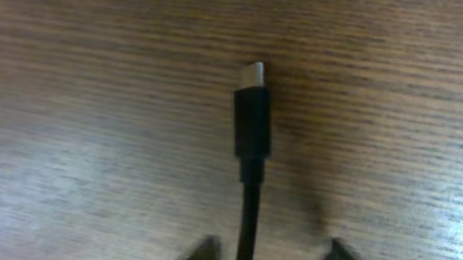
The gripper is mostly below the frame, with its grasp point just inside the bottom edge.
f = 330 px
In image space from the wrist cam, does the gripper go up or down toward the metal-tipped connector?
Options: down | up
up
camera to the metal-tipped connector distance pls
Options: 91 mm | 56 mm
91 mm
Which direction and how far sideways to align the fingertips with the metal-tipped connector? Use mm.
Left: 6 mm.
